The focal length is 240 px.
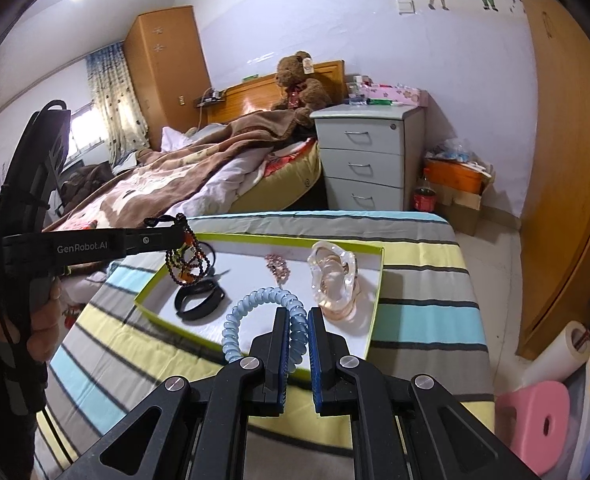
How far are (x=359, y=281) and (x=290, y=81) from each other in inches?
46.12

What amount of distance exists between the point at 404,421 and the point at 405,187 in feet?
3.244

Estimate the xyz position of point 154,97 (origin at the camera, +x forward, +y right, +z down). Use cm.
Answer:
(171.0, -131.4, -135.8)

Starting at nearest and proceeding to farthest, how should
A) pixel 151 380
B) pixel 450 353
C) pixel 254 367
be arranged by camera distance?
pixel 254 367
pixel 450 353
pixel 151 380

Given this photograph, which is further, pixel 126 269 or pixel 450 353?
pixel 126 269

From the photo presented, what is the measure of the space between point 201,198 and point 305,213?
17.59 inches

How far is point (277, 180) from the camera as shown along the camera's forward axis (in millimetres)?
965

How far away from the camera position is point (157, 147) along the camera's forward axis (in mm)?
2225

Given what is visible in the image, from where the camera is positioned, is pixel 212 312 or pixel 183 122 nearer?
pixel 212 312

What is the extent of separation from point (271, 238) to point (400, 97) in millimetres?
1042

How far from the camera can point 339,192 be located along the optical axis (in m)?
1.113

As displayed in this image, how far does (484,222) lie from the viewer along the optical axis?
1.031 m

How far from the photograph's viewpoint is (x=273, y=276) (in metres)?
0.295

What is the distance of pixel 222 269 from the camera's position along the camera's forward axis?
32.5cm

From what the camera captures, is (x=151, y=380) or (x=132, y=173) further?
(x=132, y=173)

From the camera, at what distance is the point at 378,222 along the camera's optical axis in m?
0.348

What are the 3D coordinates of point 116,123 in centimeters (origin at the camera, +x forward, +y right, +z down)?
(190.7, -195.4, -132.1)

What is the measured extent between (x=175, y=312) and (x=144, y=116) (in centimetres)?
277.3

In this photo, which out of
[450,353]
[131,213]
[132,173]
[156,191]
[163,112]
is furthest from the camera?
[163,112]

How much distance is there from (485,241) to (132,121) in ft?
10.656

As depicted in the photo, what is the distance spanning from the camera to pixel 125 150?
212.8 cm

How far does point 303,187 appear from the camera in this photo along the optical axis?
3.464 ft

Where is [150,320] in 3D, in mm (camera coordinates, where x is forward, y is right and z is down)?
(269, -193, 104)
